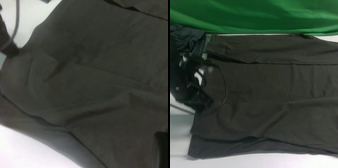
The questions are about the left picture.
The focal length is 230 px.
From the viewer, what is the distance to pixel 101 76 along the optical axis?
0.42 meters

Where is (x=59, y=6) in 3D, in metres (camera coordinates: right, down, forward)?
(-0.059, -0.187, 0.559)

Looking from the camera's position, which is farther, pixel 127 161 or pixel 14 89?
pixel 14 89

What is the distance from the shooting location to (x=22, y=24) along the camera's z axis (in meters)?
0.56

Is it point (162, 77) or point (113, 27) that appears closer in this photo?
point (162, 77)

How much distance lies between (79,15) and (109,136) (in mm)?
296

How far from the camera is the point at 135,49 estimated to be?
436 mm

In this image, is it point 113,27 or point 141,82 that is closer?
point 141,82

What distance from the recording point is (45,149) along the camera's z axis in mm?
377

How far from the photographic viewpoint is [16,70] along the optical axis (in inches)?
18.92

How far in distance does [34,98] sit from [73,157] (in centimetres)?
13.8

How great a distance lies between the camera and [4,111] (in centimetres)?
43.3

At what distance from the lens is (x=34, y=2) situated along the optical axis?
589mm

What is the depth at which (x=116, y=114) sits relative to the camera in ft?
1.23

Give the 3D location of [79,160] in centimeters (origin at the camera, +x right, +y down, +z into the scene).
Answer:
(-0.7, 11.9, 35.4)

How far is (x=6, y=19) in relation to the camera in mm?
579

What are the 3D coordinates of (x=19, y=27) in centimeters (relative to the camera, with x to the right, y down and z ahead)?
(-15.1, -13.3, 55.3)

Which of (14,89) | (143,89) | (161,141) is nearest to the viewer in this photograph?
(161,141)

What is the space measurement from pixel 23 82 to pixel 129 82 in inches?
8.17

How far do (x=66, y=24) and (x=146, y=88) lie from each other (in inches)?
9.49

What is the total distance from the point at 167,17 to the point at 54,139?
323mm

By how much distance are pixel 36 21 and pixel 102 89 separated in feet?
0.84

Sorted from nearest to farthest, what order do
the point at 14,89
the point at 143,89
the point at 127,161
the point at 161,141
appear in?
the point at 161,141 < the point at 127,161 < the point at 143,89 < the point at 14,89
